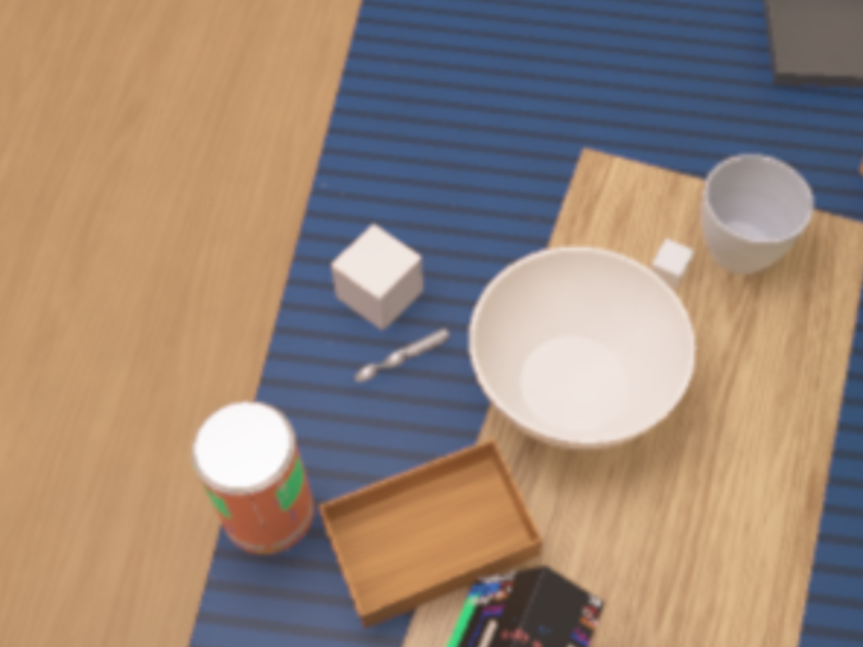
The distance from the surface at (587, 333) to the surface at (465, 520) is 185 millimeters.
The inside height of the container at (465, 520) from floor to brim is 31 millimeters.
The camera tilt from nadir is 31°.
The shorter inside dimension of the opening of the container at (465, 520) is 83 millimeters.
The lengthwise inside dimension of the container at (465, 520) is 133 millimeters.
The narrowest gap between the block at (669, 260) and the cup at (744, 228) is 13 millimeters.
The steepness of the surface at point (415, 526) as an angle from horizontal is 0°.
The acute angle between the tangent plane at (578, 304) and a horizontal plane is 53°.
